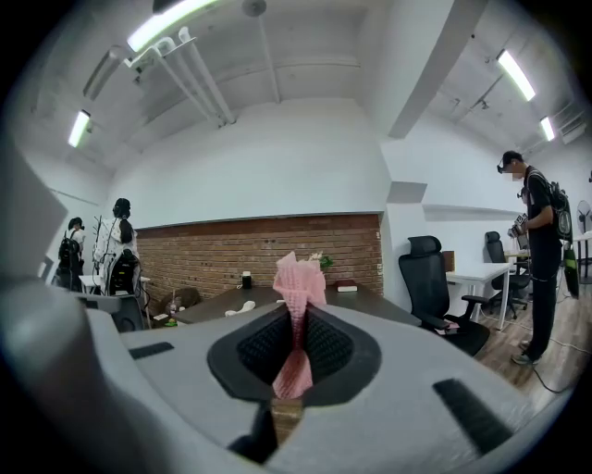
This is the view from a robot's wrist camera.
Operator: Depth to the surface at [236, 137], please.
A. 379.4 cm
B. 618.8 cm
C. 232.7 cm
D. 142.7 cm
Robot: D.
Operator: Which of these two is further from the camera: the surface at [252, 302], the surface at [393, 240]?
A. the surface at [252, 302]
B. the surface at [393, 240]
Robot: B.
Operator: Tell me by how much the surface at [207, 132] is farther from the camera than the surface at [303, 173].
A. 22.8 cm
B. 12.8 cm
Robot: A.
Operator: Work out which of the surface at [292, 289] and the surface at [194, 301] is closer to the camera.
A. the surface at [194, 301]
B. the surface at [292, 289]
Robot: B.
